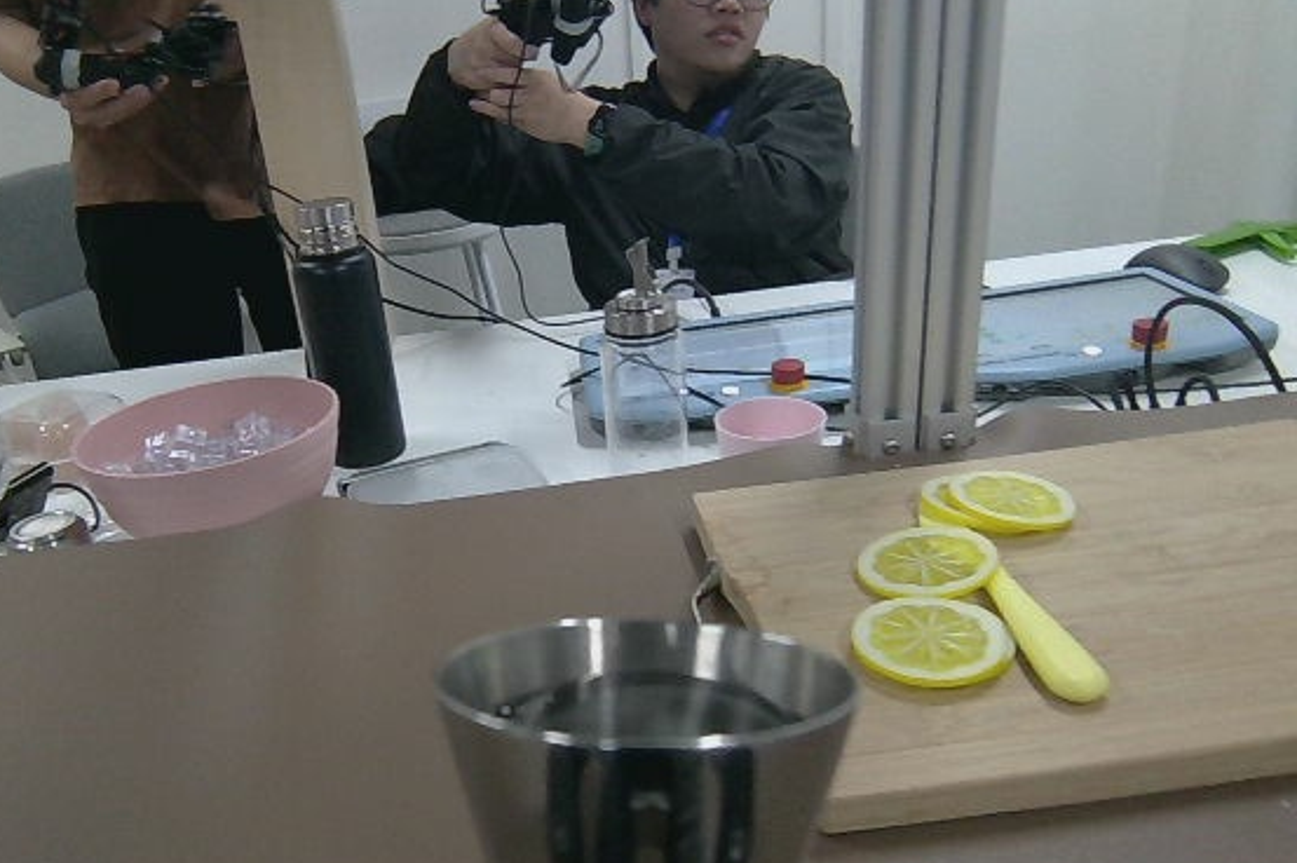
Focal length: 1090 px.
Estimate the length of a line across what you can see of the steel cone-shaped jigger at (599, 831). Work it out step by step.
Physical span ≈ 5.8 cm
Edges: (479, 831), (810, 831)
Span in pixels = 810 - 479 = 331 px
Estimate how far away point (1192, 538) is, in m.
0.488
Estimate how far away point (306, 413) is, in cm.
88.7
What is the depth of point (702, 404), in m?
0.936
